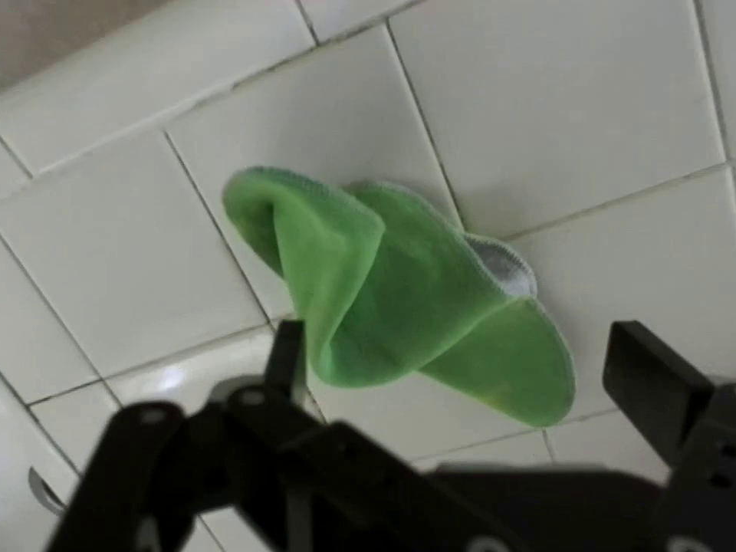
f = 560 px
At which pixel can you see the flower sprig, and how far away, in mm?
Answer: Flower sprig not found
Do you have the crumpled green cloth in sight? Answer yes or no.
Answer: Yes
